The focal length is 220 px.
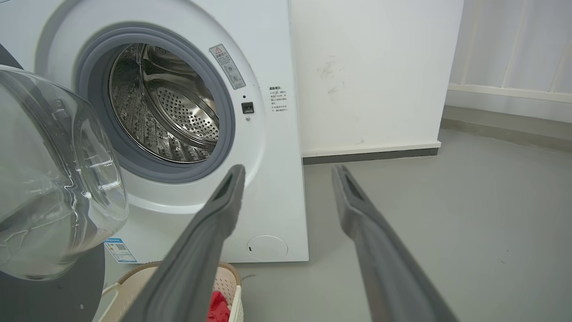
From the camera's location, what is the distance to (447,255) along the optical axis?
62.9 centimetres

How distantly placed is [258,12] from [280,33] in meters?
0.05

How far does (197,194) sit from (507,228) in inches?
37.65

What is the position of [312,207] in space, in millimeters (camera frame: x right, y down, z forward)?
(113, 192, 880)

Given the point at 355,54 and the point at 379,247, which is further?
the point at 355,54

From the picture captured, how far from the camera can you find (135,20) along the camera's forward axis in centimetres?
37.5

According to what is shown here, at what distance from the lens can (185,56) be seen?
39.7 cm

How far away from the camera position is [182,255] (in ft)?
0.22

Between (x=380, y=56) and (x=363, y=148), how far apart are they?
1.373ft

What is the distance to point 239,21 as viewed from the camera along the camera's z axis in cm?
35.4

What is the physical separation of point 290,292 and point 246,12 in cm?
65.1

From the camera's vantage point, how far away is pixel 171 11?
36.5cm

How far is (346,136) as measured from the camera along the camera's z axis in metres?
1.08

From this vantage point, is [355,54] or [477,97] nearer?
[355,54]

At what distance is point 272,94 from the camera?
0.41 m

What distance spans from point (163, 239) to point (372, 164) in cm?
94.3

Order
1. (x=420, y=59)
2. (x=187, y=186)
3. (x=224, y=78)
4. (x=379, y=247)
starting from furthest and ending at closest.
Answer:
(x=420, y=59) > (x=187, y=186) > (x=224, y=78) > (x=379, y=247)

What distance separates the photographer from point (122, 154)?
0.52 meters

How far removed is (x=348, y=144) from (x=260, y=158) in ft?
2.38

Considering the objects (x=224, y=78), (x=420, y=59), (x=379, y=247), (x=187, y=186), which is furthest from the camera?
(x=420, y=59)

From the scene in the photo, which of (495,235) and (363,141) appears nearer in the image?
(495,235)

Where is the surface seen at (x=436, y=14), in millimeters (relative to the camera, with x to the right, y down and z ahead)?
(585, -555, 812)

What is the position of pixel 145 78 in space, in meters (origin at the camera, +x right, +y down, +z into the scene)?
(-0.500, -0.293, 0.794)
